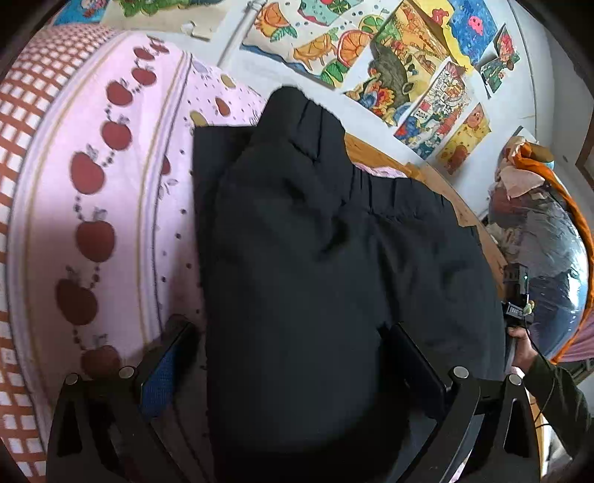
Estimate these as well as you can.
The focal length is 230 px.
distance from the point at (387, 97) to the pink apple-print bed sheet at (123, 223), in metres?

0.699m.

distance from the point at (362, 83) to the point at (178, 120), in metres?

0.563m.

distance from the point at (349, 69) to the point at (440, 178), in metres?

0.519m.

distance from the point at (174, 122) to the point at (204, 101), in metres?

0.050m.

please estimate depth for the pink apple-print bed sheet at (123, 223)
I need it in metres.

0.068m.

